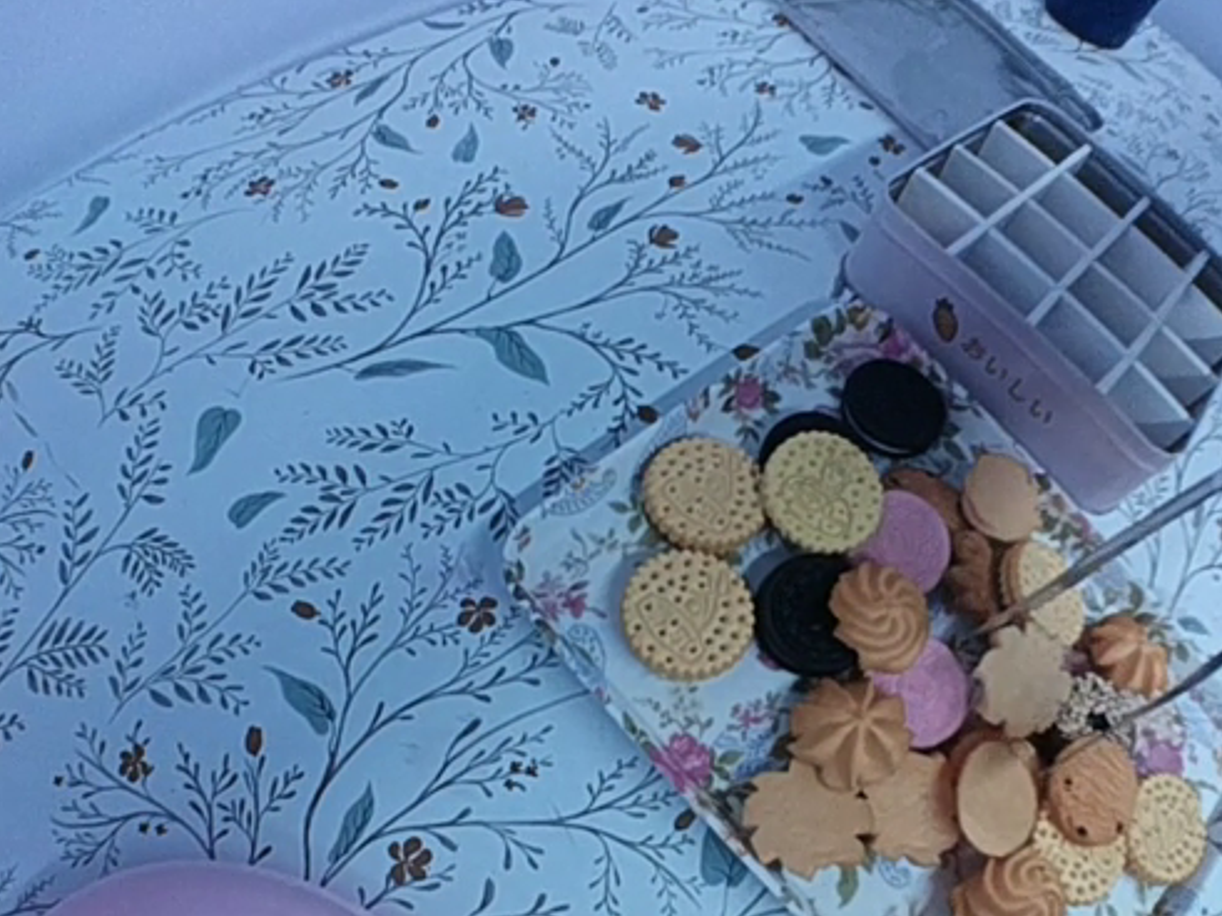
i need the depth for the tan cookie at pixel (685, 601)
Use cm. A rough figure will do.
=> 30
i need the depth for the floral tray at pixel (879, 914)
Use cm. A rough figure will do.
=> 28
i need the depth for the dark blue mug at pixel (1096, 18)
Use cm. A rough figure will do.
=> 55
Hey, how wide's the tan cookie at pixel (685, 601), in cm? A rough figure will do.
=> 5
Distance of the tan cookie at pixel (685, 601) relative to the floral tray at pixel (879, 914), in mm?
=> 132
